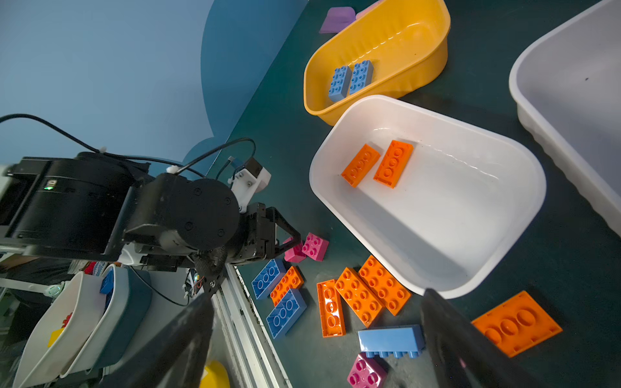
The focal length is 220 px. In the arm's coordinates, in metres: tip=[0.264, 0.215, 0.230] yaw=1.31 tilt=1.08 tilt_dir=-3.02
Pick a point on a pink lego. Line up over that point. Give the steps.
Pink lego: at (367, 375)
Spot straight below the gripper: (420, 302)
Offset right in the image ≈ -0.068 m
Offset up in the image ≈ -0.068 m
Image right, in the arm's axes = (cos(yaw), sin(yaw)) = (cos(1.31), sin(1.31)) = (0.258, 0.966)
Image up, in the arm's axes = (-sin(yaw), cos(yaw)) = (-0.966, 0.258)
Move = offset right * image right + offset up * image up = -0.068 * (0.258, 0.966) + (-0.068) * (-0.966, 0.258) = (0.048, -0.083) m
Target = tip + move = (0.264, 0.215) + (0.048, -0.083) = (0.312, 0.132) m
Distance to move = sqrt(0.048^2 + (-0.083)^2) = 0.096 m
Lined up before the move (within 0.02 m)? 0.096 >= 0.02, so no
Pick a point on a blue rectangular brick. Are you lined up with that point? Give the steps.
Blue rectangular brick: at (285, 313)
Spot straight below the gripper: (420, 302)
Offset right in the image ≈ -0.192 m
Offset up in the image ≈ -0.012 m
Image right, in the arm's axes = (cos(yaw), sin(yaw)) = (cos(1.31), sin(1.31)) = (0.258, 0.966)
Image up, in the arm's axes = (-sin(yaw), cos(yaw)) = (-0.966, 0.258)
Move = offset right * image right + offset up * image up = -0.192 * (0.258, 0.966) + (-0.012) * (-0.966, 0.258) = (-0.038, -0.189) m
Target = tip + move = (0.264, 0.215) + (-0.038, -0.189) = (0.226, 0.026) m
Distance to move = sqrt((-0.038)^2 + (-0.189)^2) = 0.193 m
Lined up (within 0.02 m)? 0.193 >= 0.02, so no
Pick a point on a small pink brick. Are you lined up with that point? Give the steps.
Small pink brick: at (296, 257)
Spot straight below the gripper: (420, 302)
Offset right in the image ≈ -0.174 m
Offset up in the image ≈ 0.062 m
Image right, in the arm's axes = (cos(yaw), sin(yaw)) = (cos(1.31), sin(1.31)) = (0.258, 0.966)
Image up, in the arm's axes = (-sin(yaw), cos(yaw)) = (-0.966, 0.258)
Move = offset right * image right + offset up * image up = -0.174 * (0.258, 0.966) + 0.062 * (-0.966, 0.258) = (-0.105, -0.152) m
Target = tip + move = (0.264, 0.215) + (-0.105, -0.152) = (0.159, 0.063) m
Distance to move = sqrt((-0.105)^2 + (-0.152)^2) = 0.185 m
Lined up (within 0.02 m)? 0.185 >= 0.02, so no
